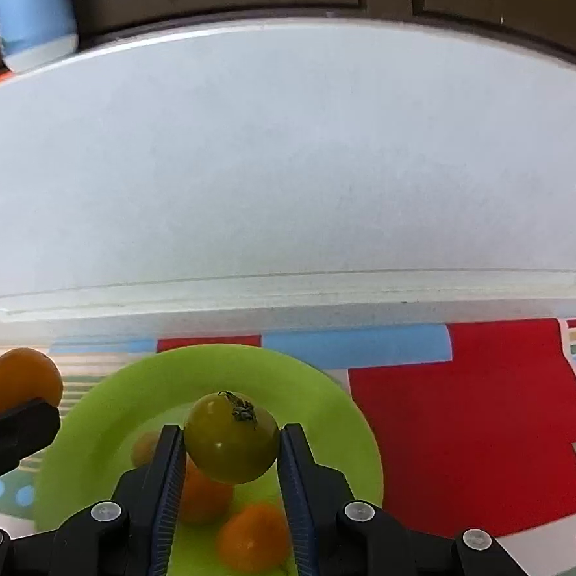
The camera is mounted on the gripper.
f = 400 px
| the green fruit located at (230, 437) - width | 1.1 in. |
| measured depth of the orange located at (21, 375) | 5.3 in. |
